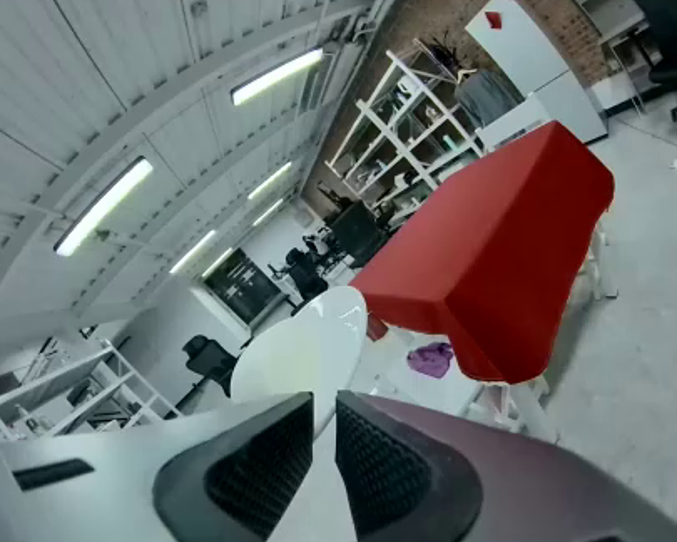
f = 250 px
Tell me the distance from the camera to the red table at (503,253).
0.45 meters
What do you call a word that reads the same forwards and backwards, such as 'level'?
It is called a palindrome.
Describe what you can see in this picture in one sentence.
A tilted view of a workshop-like room with an arched, ribbed ceiling and strip lights shows a table draped in a red cloth, a white oval object near the gripper's fingers, shelving and black office chairs.
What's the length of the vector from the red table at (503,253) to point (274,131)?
4.02 meters
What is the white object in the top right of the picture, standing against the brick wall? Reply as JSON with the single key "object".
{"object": "a tall white cabinet or fridge"}
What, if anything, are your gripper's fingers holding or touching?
They seem to be holding a white, plate-like object by its edge.
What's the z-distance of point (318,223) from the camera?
5.43 meters
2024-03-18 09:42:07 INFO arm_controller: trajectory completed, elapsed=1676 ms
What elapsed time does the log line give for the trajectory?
The log line gives an elapsed time of 1676 ms.
